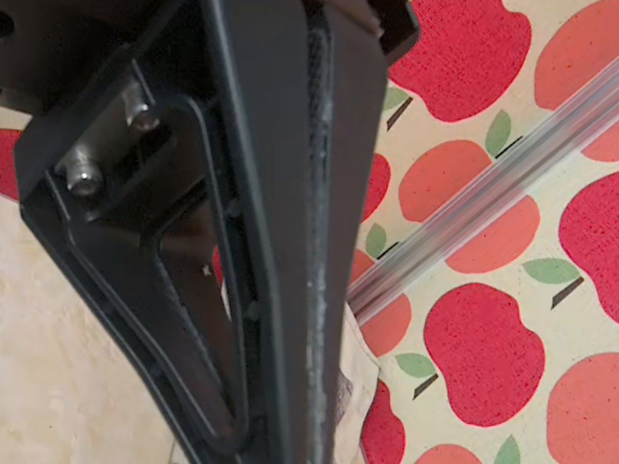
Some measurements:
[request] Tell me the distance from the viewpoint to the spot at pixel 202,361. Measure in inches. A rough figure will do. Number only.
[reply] 4
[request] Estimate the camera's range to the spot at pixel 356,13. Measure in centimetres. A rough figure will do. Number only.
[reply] 12
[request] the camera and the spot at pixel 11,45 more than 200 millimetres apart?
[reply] no
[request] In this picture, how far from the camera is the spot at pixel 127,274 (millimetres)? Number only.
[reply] 119
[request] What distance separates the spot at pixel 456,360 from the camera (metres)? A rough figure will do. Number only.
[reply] 0.88
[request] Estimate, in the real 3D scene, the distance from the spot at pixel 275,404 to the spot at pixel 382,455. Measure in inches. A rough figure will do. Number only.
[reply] 33
